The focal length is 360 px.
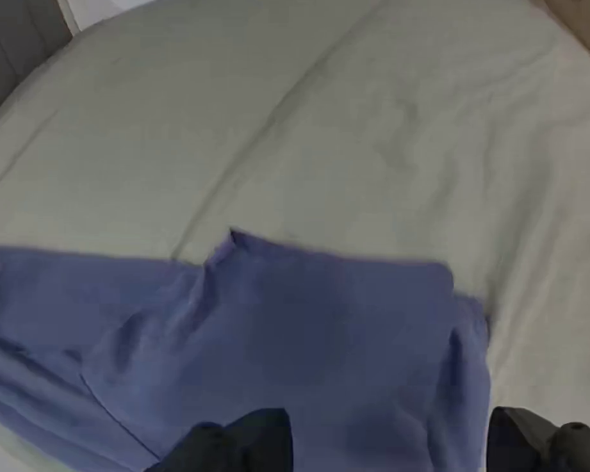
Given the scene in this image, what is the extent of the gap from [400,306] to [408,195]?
9.9 cm

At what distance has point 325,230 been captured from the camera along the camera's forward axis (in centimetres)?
27.0

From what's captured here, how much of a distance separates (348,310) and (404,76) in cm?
29.6

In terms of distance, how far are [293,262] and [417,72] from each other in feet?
0.937

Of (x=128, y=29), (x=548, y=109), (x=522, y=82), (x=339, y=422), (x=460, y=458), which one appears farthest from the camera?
(x=128, y=29)

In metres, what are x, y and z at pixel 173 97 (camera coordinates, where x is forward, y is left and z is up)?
(0.462, 0.169, 0.184)

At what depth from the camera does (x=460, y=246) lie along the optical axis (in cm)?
23.6

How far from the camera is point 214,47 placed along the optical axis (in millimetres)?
551

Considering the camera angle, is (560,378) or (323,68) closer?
(560,378)

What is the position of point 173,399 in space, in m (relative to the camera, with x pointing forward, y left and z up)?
(0.213, 0.082, -0.101)

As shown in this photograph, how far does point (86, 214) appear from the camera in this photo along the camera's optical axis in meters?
0.357

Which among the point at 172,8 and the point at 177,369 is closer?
the point at 177,369

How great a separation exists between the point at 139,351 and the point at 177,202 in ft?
0.464

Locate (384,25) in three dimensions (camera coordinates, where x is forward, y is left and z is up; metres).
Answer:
(0.491, -0.120, 0.326)

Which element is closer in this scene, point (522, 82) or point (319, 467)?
point (319, 467)

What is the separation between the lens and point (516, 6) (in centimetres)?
52.4

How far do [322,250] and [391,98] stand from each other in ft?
0.662

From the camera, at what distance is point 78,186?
395 mm

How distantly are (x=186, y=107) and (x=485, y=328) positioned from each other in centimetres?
41.1

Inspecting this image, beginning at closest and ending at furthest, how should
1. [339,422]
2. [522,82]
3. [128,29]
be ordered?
1. [339,422]
2. [522,82]
3. [128,29]

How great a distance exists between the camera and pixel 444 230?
0.247 m

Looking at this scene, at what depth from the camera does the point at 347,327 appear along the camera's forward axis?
21.6 cm

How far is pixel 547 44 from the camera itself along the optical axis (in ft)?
1.354
